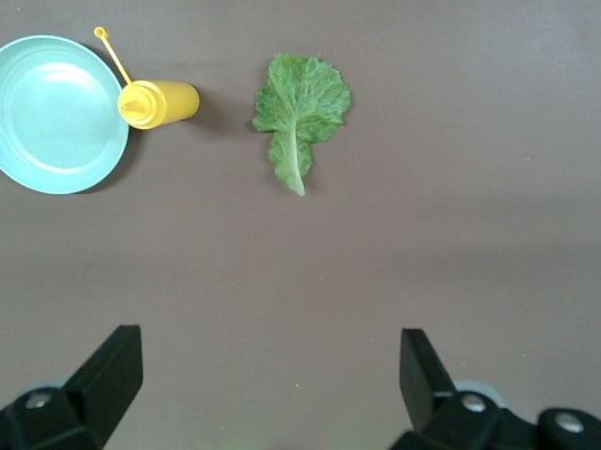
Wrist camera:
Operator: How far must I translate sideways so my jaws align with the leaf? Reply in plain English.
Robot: About 1.3 cm to the right, I think.
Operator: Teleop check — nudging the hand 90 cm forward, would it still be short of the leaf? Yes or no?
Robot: No.
